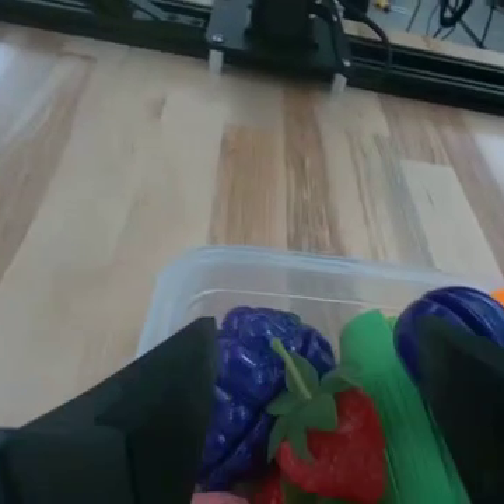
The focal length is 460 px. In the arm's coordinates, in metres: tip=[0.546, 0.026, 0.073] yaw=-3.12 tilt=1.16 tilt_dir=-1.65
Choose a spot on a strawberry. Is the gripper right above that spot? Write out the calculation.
Strawberry: at (326, 445)
Spot straight below the gripper: (283, 402)
Gap right in the image ≈ 0.011 m
Gap up in the image ≈ -0.014 m
Image right, in the arm's axes = (cos(yaw), sin(yaw)) = (cos(-3.12), sin(-3.12)) = (-1.000, -0.022)
Image up, in the arm's axes = (-sin(yaw), cos(yaw)) = (0.022, -1.000)
Move = gap right × image right + gap up × image up = 0.011 × (-1.000, -0.022) + (-0.014) × (0.022, -1.000) = (-0.011, 0.014) m
New position = tip + move = (0.546, 0.026) + (-0.011, 0.014) = (0.535, 0.040) m
Distance to move = √((-0.011)² + 0.014²) = 0.018 m
Lined up (within 0.02 m)? 0.018 < 0.02, so yes
